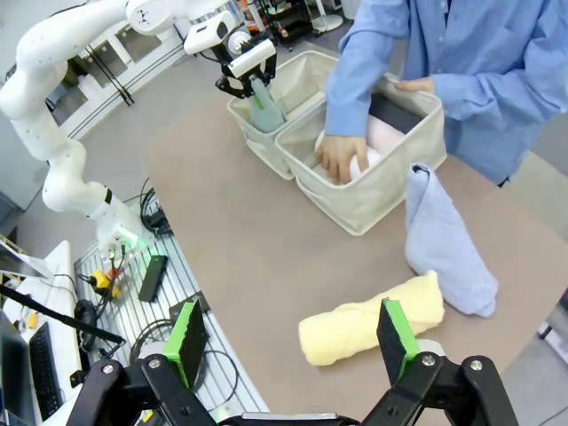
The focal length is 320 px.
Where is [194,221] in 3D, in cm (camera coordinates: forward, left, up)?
(77.4, 22.2, -0.4)

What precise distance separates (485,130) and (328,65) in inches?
16.53

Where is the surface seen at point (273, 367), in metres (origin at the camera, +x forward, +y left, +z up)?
(0.518, 0.019, -0.256)

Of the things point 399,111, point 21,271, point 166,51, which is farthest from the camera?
point 166,51

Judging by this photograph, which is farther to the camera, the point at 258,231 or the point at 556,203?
the point at 556,203

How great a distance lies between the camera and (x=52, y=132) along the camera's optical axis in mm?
667

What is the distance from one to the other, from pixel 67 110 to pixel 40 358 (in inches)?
146.15

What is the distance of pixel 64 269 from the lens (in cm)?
102.3

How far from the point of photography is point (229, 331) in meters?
0.585

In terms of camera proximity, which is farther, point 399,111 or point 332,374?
point 399,111

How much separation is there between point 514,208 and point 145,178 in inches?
98.86

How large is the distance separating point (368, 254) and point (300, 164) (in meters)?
0.204

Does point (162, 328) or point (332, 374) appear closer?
point (332, 374)

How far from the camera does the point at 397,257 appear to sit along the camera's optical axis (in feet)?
1.805

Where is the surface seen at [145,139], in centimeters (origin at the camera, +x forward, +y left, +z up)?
(281.0, 132.2, 76.4)

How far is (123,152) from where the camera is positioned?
112.32 inches

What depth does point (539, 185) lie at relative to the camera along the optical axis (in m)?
1.357

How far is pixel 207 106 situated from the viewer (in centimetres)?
106.8

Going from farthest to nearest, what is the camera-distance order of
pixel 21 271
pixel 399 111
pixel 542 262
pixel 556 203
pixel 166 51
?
pixel 166 51
pixel 556 203
pixel 21 271
pixel 399 111
pixel 542 262

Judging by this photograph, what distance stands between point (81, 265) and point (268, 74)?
100.1cm

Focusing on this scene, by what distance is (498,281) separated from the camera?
1.496 feet

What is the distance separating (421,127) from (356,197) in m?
0.170

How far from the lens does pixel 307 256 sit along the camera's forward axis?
2.020 ft
